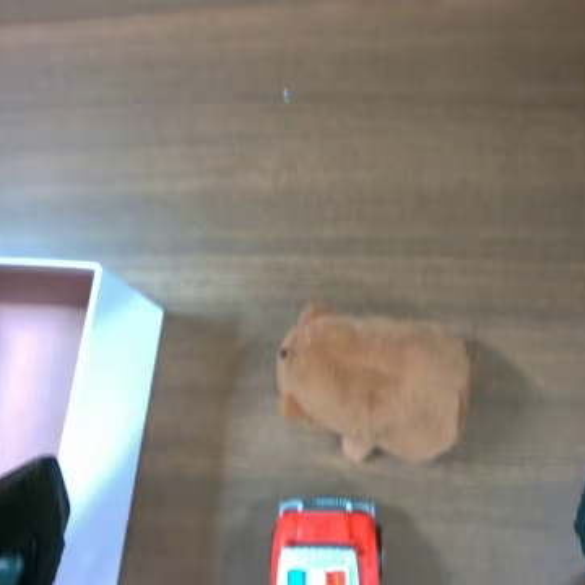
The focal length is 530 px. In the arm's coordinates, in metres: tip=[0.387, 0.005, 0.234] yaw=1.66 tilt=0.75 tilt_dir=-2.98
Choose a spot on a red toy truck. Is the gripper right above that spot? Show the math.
Red toy truck: pixel (327, 546)
Spot straight below the gripper: (358, 471)
Gap right in the image ≈ -0.014 m
Gap up in the image ≈ -0.036 m
Image right, in the arm's axes = (cos(yaw), sin(yaw)) = (cos(1.66), sin(1.66)) = (-0.089, 0.996)
Image up, in the arm's axes = (-sin(yaw), cos(yaw)) = (-0.996, -0.089)
Move = gap right * image right + gap up * image up = -0.014 * (-0.089, 0.996) + (-0.036) * (-0.996, -0.089) = (0.037, -0.011) m
Goal = tip + move = (0.387, 0.005) + (0.037, -0.011) = (0.424, -0.006) m
Length of the move = sqrt(0.037^2 + (-0.011)^2) = 0.039 m
Lined up (within 0.02 m)? 0.039 >= 0.02, so no
